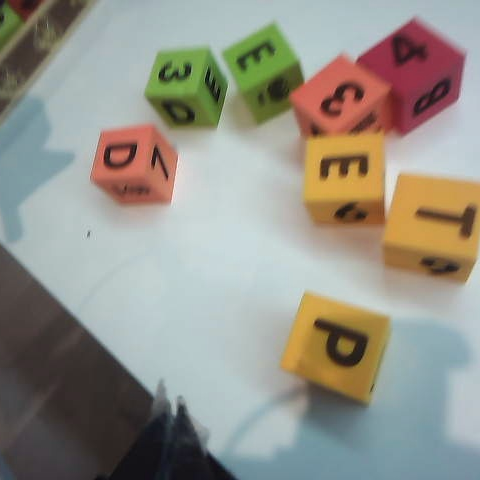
(1) Suppose someone at the camera is told the green block @ (263, 64) is rightward of the P-topped block @ (336, 344). Were they told the truth?
Solution: No.
(2) Suppose something hits the green block @ (263, 64) on the side next to the P-topped block @ (336, 344). Does the green block @ (263, 64) move right or left in the image?
Solution: Left.
(3) If rows were numbered upward starting from the bottom edge, which of the pink cube @ (421, 65) or the P-topped block @ (336, 344) would be in a lower-numbered row?
Solution: The P-topped block.
